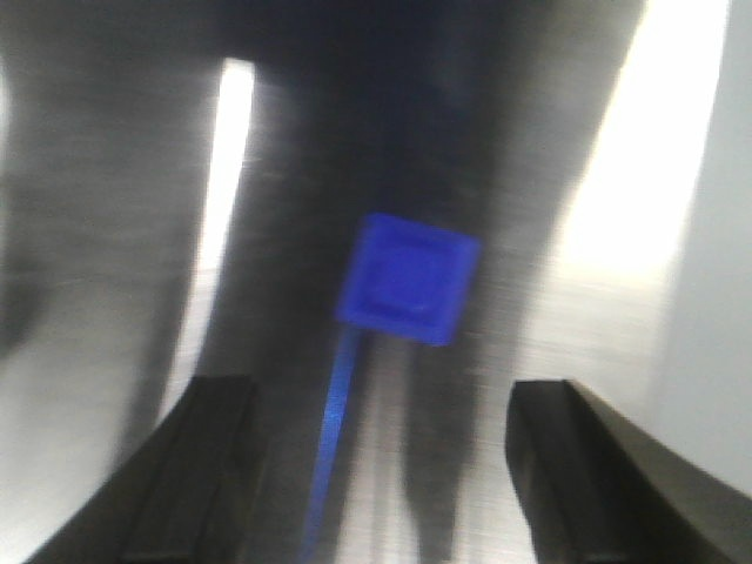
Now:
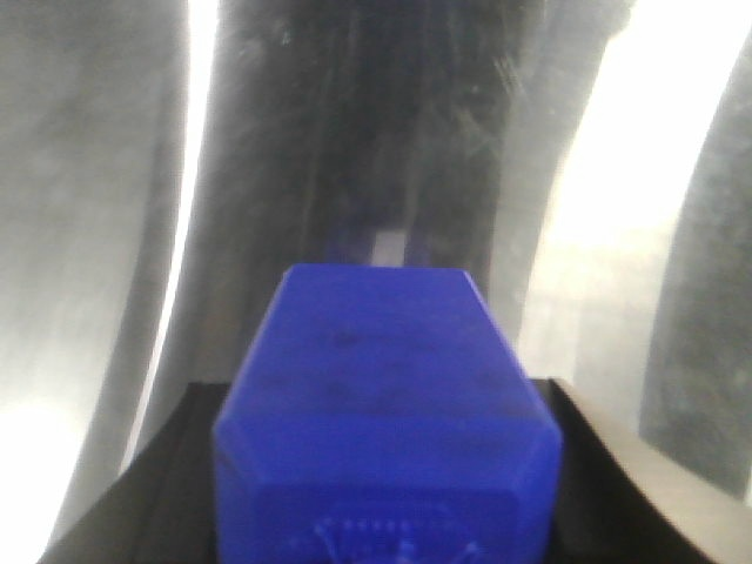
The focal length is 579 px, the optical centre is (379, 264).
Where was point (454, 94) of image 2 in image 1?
[417, 202]
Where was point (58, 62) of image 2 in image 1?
[171, 189]
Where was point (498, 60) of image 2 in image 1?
[444, 180]
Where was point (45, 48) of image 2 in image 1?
[163, 181]
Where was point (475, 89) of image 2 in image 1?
[430, 199]
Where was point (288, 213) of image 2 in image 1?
[313, 279]
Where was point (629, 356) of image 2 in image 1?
[542, 370]
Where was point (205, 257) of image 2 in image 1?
[259, 309]
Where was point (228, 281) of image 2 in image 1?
[274, 324]
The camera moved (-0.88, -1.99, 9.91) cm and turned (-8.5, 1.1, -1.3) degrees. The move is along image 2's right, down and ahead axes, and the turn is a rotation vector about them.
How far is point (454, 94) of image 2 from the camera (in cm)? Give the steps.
In image 1: (417, 202)
Lens distortion: small
Without the rotation = (417, 202) rotated by (8.5, -1.1, 1.3) degrees = (409, 114)
Parallax in x = 409 - 454 = -45 px
Pixels from centre = 409 - 379 = 30 px
Depth = (focal length · move right - pixels from centre · move ahead) / parallax = (579 · (-0.88) - 30 · 9.91) / (-45) = (-509.52 - 297.3) / (-45) = -806.82 / (-45) = 17.9 cm
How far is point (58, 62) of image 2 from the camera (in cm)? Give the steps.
In image 1: (171, 189)
Lens distortion: small
Without the rotation = (171, 189) rotated by (8.5, -1.1, 1.3) degrees = (154, 93)
Parallax in x = 154 - 58 = 96 px
Pixels from centre = 154 - 379 = -225 px
Depth = (focal length · move right - pixels from centre · move ahead) / parallax = (579 · (-0.88) - (-225) · 9.91) / 96 = (-509.52 - (-2229.75)) / 96 = 1720.23 / 96 = 17.9 cm
